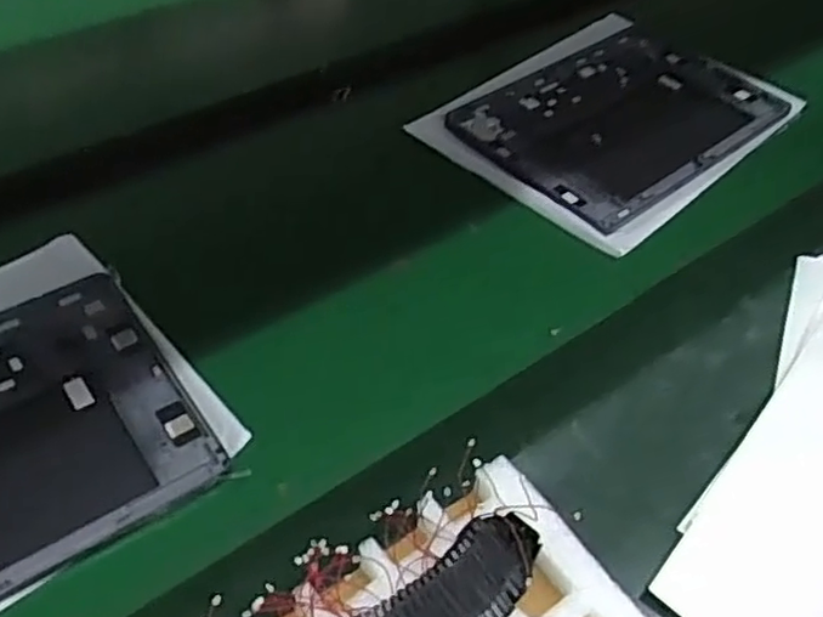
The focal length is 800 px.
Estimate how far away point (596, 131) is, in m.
0.651
